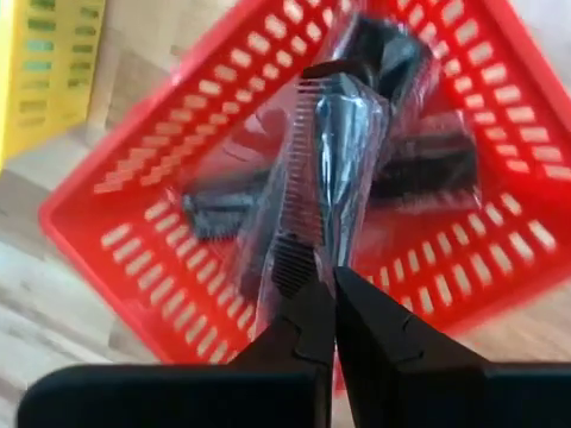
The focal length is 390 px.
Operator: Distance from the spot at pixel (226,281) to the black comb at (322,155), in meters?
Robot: Roughly 0.090 meters
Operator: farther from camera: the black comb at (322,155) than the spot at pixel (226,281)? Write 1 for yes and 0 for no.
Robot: 0
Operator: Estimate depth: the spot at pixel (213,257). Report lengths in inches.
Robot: Roughly 7.2 inches
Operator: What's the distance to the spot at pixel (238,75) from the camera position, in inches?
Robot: Roughly 5.2 inches
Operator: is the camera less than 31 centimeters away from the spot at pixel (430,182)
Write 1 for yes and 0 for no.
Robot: 1
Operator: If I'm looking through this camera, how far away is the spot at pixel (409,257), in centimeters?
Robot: Roughly 16.1 centimeters
